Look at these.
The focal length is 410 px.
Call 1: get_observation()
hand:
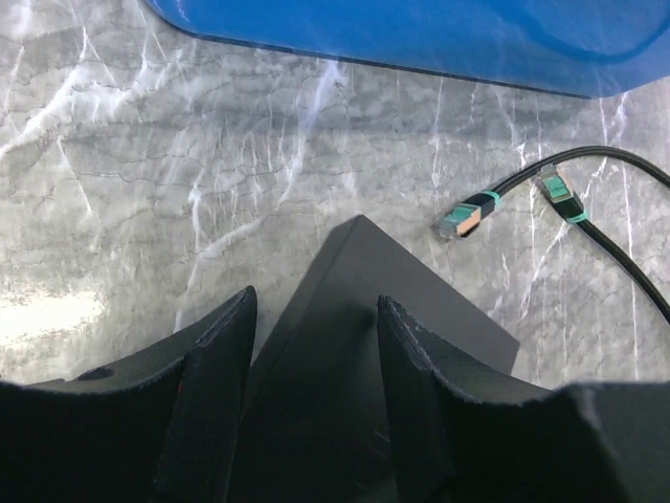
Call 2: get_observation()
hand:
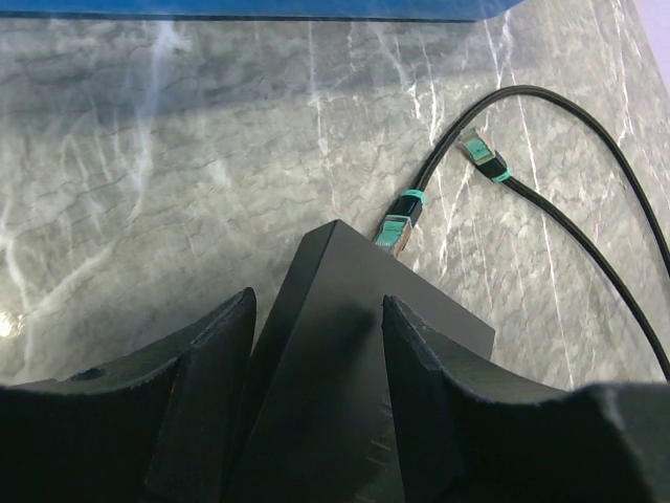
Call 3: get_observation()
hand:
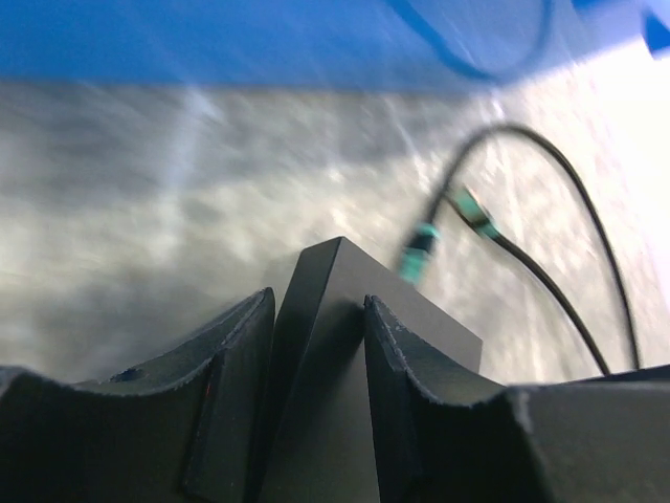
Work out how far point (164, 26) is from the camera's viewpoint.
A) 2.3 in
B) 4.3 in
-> B
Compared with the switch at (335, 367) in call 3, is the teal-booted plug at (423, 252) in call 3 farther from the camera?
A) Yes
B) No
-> A
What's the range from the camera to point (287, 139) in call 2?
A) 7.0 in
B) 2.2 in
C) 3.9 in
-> A
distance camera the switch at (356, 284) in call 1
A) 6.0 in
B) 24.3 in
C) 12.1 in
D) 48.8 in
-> A
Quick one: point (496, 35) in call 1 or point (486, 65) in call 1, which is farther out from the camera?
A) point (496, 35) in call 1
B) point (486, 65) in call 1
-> B
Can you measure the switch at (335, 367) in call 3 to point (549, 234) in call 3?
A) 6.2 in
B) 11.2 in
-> B
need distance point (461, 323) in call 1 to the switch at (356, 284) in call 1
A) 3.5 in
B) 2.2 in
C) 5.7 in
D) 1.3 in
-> B
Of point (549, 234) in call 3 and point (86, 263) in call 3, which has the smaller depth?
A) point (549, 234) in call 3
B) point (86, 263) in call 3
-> B
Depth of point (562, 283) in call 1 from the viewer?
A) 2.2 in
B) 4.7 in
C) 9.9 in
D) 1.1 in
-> C
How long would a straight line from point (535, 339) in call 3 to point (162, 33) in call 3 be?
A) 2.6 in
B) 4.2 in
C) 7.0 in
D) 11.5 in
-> D
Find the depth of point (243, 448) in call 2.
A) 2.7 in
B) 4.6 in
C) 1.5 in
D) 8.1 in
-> B
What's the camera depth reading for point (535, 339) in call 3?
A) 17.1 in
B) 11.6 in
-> B
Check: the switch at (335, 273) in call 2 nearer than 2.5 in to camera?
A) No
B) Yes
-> A
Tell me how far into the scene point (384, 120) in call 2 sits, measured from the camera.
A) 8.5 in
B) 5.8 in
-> A
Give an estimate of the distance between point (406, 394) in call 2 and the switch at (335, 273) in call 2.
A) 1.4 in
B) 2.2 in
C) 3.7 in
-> B
